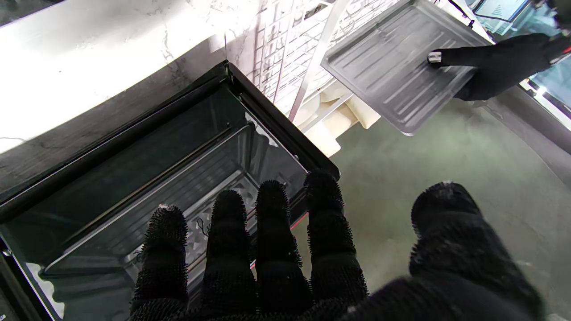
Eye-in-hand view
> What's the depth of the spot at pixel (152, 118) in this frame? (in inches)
Its depth is about 9.1 in.
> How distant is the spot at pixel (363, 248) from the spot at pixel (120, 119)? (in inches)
They're about 25.2 in apart.
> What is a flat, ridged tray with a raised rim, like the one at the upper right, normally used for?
Holding or carrying items
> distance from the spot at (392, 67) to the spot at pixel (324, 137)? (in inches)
That's roughly 17.5 in.
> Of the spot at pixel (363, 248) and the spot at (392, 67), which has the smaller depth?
That would be the spot at (392, 67).
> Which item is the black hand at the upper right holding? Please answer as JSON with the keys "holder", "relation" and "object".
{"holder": "black hand", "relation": "holding", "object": "grey ridged tray"}
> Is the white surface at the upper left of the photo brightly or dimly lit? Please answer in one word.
Brightly
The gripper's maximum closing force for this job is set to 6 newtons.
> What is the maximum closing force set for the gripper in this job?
The maximum closing force is set to 6 newtons.
